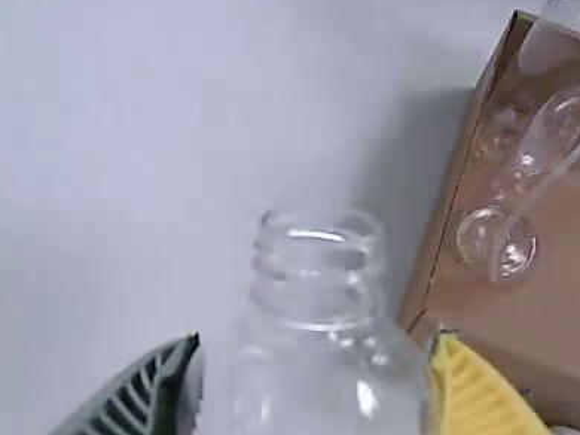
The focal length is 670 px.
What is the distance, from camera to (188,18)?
1.174 ft

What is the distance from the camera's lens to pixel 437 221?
0.272 metres

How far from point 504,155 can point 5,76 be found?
0.243 meters

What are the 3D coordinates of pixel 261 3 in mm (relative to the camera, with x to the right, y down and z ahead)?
(-16, -115, 368)

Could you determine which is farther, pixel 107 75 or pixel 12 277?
pixel 107 75

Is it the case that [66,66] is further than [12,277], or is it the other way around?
[66,66]

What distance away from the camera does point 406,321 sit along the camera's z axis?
0.254m

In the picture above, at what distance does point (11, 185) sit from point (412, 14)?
0.229 m

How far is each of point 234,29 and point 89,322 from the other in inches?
6.85

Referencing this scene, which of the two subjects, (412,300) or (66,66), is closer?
(412,300)

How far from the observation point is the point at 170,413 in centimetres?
10.8

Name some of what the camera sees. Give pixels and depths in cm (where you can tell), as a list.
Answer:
- cardboard box (573,388): 23.0 cm
- uncapped clear bottle (314,270)

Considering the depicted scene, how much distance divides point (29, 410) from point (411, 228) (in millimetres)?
179

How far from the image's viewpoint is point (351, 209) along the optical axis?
31.1cm

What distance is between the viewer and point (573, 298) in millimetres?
296

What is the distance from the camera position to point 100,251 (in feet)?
0.944

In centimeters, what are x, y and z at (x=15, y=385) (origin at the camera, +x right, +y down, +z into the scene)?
(-10.6, 6.5, 25.5)

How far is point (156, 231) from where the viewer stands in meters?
0.295
